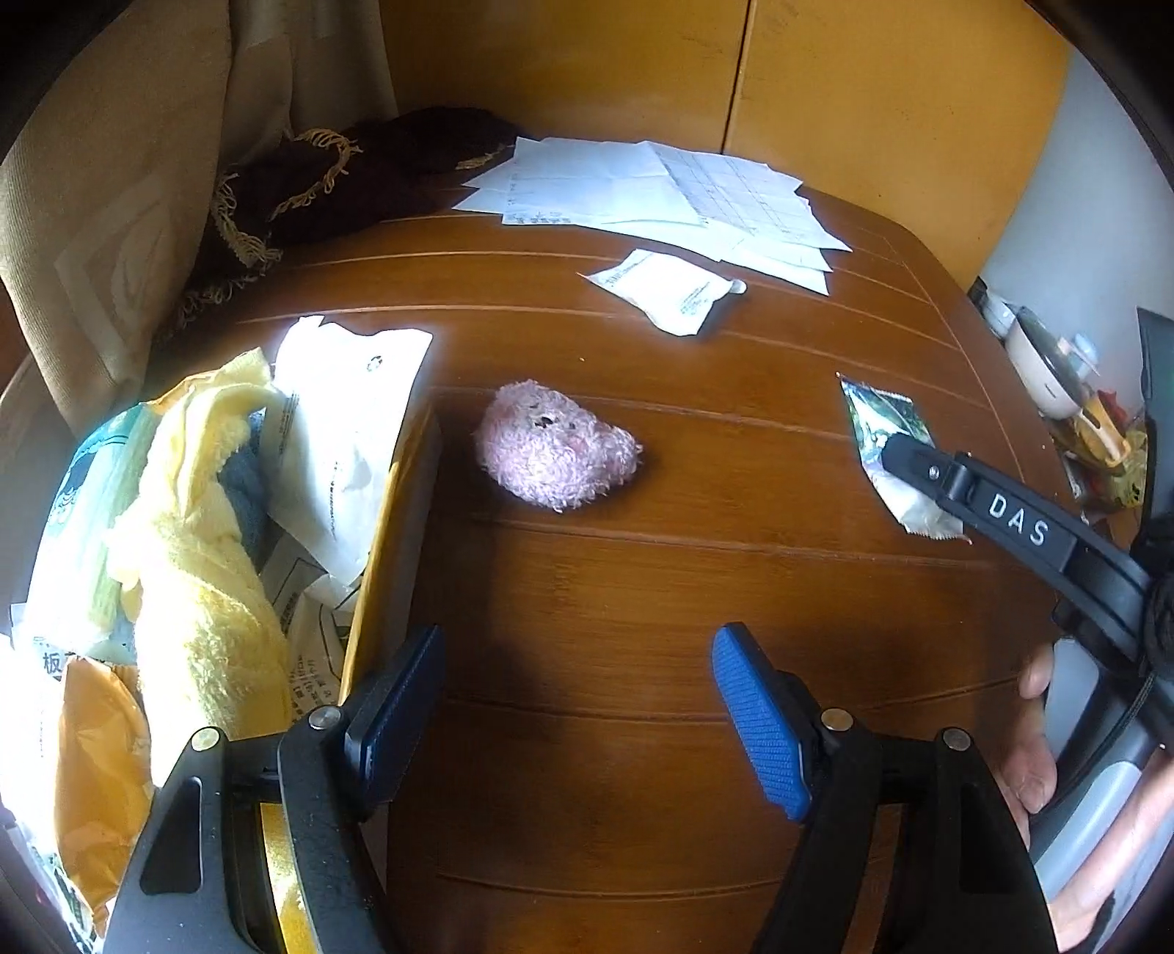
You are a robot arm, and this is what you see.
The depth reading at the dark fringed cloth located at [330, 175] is 26cm.
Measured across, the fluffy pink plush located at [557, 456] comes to 5cm.
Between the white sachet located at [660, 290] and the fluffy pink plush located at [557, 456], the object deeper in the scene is the white sachet.
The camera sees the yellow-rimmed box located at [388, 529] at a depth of 12cm.
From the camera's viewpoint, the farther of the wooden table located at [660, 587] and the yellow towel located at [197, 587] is the wooden table.
